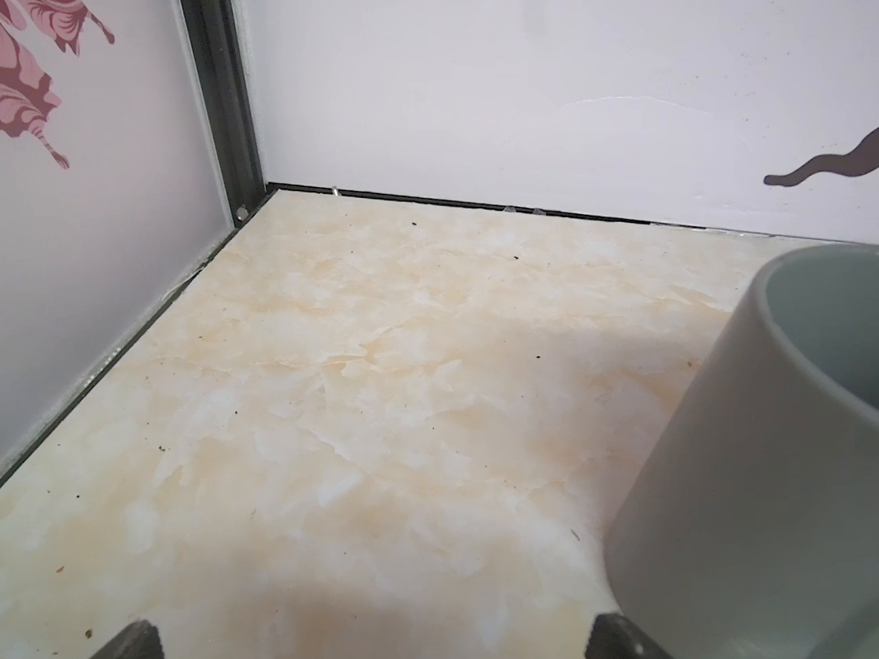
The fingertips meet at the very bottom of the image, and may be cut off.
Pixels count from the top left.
Q: How long is a straight line from the fingertips to the mug? A rough figure will do. Use a full sentence.
A: The straight-line distance between the gripper tips and the mug is 4 inches.
